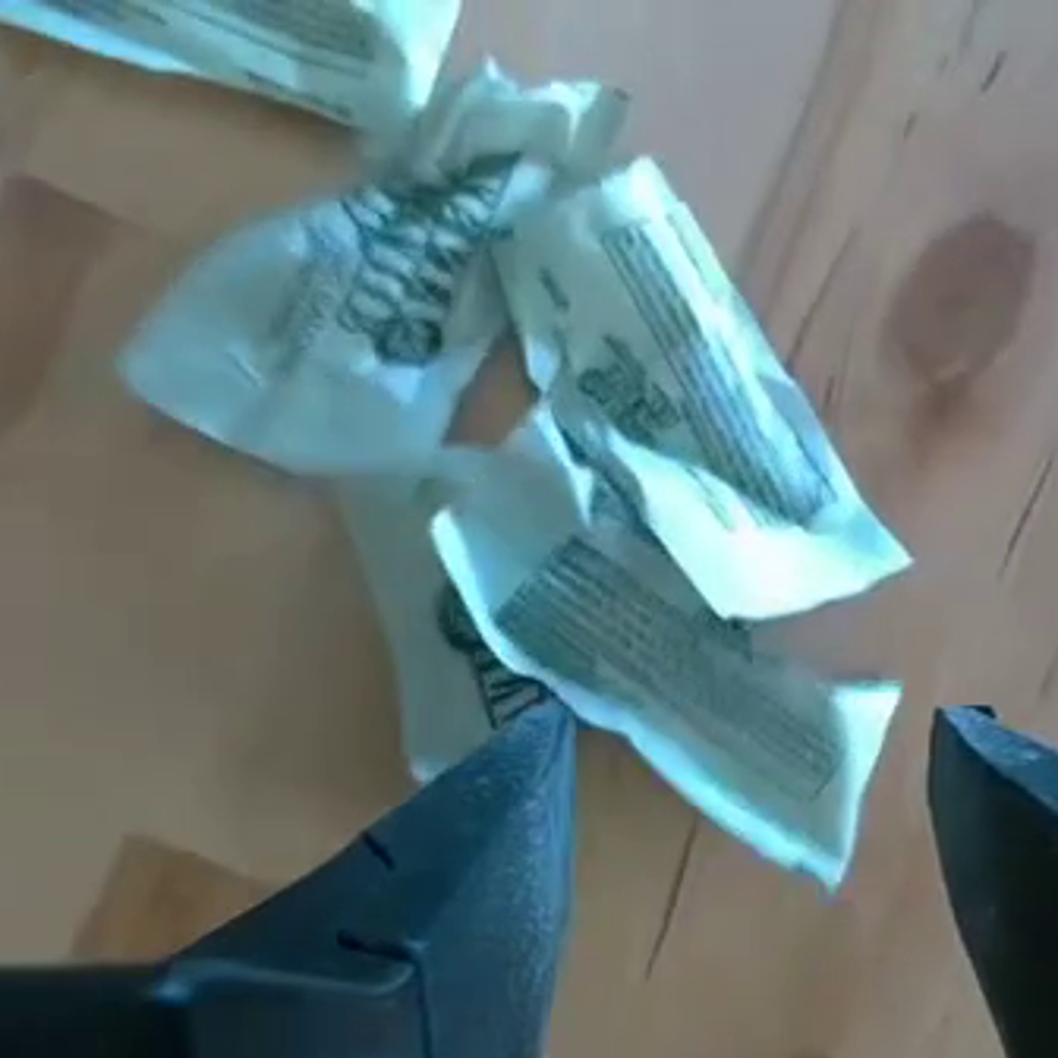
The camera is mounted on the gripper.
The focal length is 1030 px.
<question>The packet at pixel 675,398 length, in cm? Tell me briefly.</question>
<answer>Around 5.8 centimeters long.</answer>
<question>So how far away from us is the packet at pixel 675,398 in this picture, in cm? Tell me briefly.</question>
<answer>About 12.4 centimeters.</answer>
